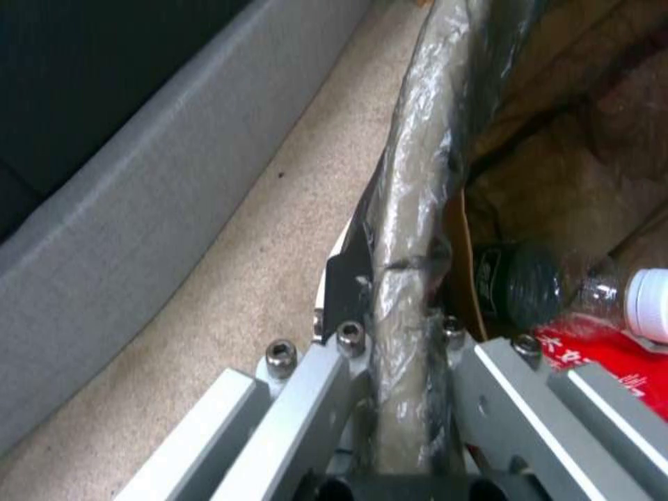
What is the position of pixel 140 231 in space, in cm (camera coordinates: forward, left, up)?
(42.2, 24.2, 2.0)

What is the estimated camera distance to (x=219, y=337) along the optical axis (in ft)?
1.472

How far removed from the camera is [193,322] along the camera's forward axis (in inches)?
18.47

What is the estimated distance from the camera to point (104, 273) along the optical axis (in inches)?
16.05

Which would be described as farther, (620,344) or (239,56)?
(239,56)

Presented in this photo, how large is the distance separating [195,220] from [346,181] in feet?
0.743

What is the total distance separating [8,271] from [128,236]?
11.1 centimetres

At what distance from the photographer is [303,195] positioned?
0.531 m

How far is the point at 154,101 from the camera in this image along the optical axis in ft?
1.326

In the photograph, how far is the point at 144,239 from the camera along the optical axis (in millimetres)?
429

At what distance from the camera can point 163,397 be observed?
1.410 feet

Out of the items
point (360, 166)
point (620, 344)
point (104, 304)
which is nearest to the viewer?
point (620, 344)

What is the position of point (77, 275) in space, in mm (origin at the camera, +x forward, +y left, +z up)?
(385, 295, -19)

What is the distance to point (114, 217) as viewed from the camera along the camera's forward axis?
0.390 meters

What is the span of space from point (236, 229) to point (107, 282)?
180 millimetres

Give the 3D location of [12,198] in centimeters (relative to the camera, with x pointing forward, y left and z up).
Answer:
(33.8, 32.5, 4.1)

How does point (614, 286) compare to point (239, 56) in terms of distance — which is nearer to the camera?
point (614, 286)

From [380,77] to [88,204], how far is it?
48.8 centimetres

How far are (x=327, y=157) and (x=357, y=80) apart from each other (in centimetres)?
16.0

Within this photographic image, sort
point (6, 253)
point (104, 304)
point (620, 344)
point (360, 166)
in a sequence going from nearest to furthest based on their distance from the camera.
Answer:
point (620, 344) < point (6, 253) < point (104, 304) < point (360, 166)

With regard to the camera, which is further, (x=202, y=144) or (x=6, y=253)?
(x=202, y=144)

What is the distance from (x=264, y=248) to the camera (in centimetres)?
50.2
